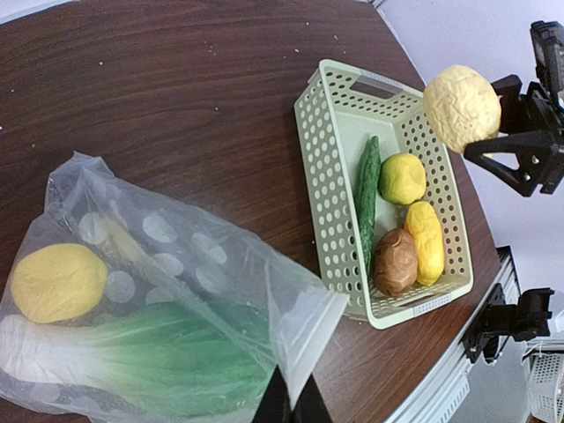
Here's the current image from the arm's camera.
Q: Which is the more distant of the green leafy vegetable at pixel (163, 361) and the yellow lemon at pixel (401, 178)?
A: The yellow lemon.
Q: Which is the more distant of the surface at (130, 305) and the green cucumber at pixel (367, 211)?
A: The green cucumber at pixel (367, 211).
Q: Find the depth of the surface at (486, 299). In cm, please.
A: Approx. 50.9 cm.
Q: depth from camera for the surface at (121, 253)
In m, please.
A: Approx. 0.221 m.
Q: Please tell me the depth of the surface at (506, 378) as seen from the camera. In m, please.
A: Approx. 0.510 m.
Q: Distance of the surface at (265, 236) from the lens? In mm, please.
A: Approx. 315 mm.
